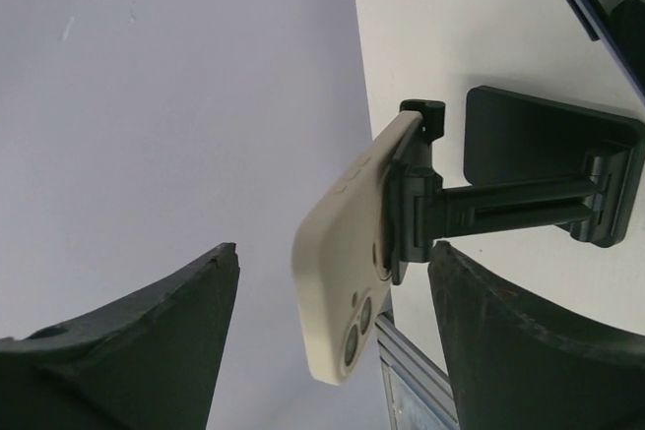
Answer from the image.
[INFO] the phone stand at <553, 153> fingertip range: 6 inches.
